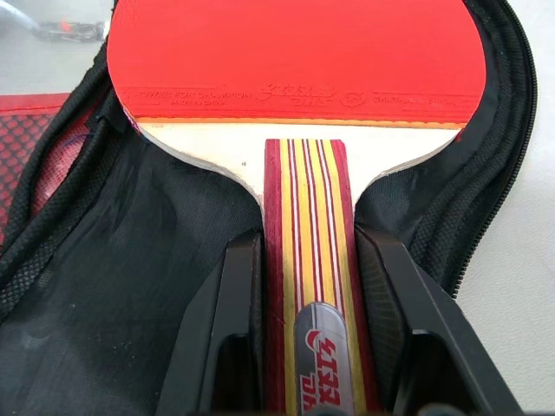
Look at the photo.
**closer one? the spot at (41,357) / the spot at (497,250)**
The spot at (41,357).

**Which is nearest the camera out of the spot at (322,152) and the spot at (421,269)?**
The spot at (421,269).

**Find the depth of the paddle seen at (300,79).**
Around 0.120 metres.

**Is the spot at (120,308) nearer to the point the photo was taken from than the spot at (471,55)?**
Yes.

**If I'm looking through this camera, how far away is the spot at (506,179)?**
Around 0.132 metres.

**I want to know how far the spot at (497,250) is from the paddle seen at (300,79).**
Around 0.094 metres.

